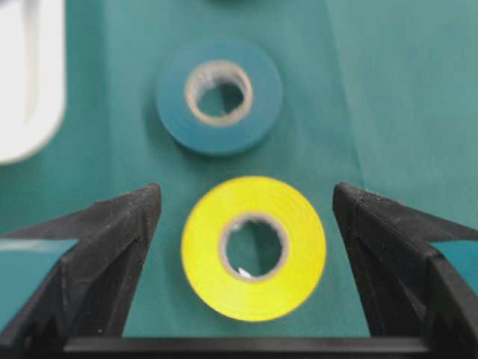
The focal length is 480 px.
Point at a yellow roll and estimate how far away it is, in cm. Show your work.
Pixel: (299, 277)
Edges: (253, 176), (253, 321)
Size in the image = 321 - 176 = 145 px
True size ~ 7.5 cm
Depth = focal length * true size / size in the image = 480 * 7.5 / 145 = 24.8 cm
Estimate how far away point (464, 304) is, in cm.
8.7
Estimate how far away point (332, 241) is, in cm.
26.4
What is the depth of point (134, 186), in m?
0.277
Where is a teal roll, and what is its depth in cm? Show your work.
Pixel: (175, 104)
Edges: (155, 98), (282, 98)
Size in the image = 282 - 155 = 127 px
True size ~ 7.2 cm
Depth = focal length * true size / size in the image = 480 * 7.2 / 127 = 27.2 cm
